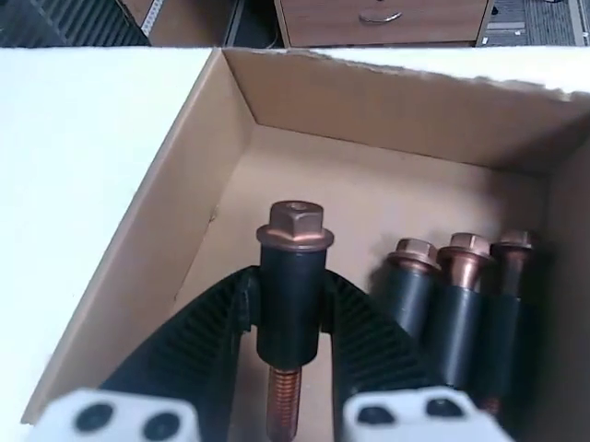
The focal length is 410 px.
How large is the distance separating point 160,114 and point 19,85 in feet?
0.365

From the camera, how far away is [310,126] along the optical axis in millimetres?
204

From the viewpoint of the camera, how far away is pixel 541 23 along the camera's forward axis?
1115 millimetres

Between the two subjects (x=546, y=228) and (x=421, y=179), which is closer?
(x=546, y=228)

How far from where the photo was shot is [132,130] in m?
0.237

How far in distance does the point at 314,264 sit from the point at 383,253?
0.068 meters

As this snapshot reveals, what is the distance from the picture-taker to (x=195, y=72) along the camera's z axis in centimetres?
24.8

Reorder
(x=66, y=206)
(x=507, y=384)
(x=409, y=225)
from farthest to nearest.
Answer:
(x=66, y=206) → (x=409, y=225) → (x=507, y=384)

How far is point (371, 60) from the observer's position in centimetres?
22.5

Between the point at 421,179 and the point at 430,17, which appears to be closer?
the point at 421,179

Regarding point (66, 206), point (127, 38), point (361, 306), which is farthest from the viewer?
point (127, 38)

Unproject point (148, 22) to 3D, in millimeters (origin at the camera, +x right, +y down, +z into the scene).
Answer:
(-381, -491, 1030)

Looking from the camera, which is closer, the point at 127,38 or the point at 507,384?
the point at 507,384

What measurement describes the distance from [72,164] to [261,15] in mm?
1328

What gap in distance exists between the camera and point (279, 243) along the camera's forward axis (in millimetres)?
115

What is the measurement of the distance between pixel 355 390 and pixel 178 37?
4.081 feet

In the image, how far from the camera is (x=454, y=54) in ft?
0.725

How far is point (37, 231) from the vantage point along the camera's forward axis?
0.216 metres

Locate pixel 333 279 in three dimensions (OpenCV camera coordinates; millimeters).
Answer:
(9, 18, 130)

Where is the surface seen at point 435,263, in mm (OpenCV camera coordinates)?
(50, 16, 157)

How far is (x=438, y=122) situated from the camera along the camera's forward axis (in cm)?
17.2

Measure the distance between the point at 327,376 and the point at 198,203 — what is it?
0.092 metres

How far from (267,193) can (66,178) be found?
0.382ft
